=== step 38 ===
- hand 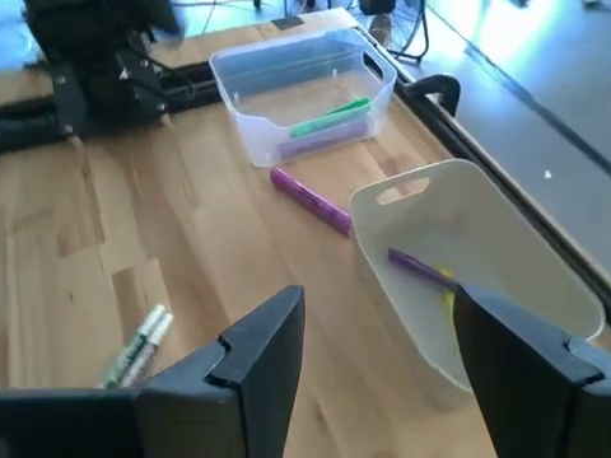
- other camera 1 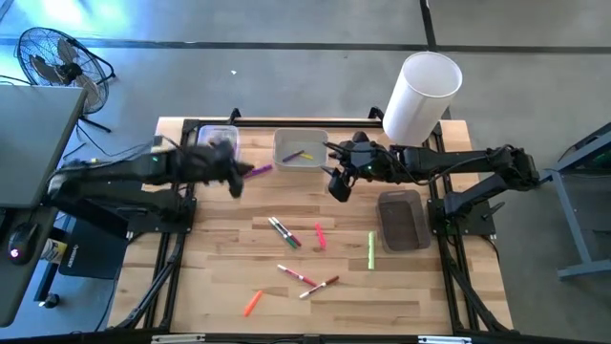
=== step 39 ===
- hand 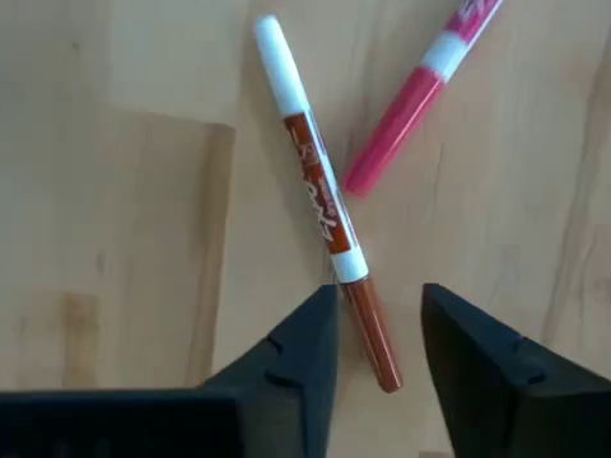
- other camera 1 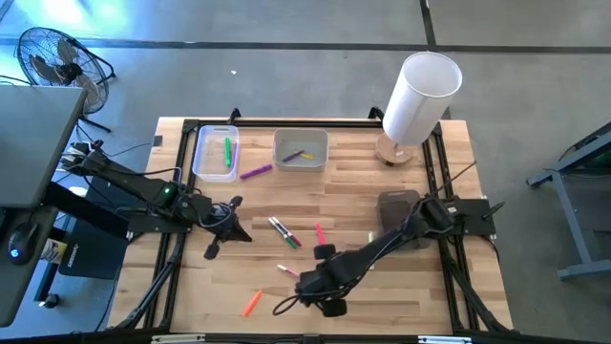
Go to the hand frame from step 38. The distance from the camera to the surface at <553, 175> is 168.3 cm.
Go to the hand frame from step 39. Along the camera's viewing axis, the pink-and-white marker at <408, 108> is 13.0 cm out.
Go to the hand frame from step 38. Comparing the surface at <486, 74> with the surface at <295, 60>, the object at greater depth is the surface at <486, 74>.
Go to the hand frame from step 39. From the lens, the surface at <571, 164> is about 13.7 cm away.
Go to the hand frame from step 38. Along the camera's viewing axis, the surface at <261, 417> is 6.9 cm out.
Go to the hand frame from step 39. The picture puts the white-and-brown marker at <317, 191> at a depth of 13.7 cm.
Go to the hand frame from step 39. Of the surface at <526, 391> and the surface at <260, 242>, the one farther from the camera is the surface at <260, 242>.
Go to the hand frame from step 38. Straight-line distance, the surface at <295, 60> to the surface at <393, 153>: 19.9 cm.
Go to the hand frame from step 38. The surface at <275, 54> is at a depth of 56.1 cm.
